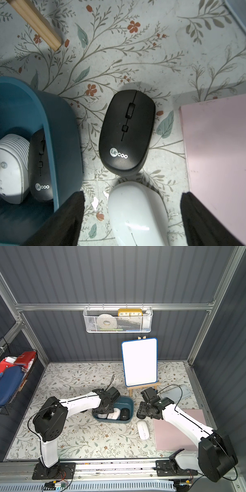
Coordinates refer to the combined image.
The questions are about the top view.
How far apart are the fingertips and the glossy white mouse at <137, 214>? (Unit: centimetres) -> 7.6
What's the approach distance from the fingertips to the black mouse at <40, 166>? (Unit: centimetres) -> 6.9
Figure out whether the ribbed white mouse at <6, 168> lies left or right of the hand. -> left
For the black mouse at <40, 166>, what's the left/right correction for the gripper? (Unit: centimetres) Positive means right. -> -11.9
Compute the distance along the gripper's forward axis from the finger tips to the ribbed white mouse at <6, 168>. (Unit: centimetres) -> 7.6
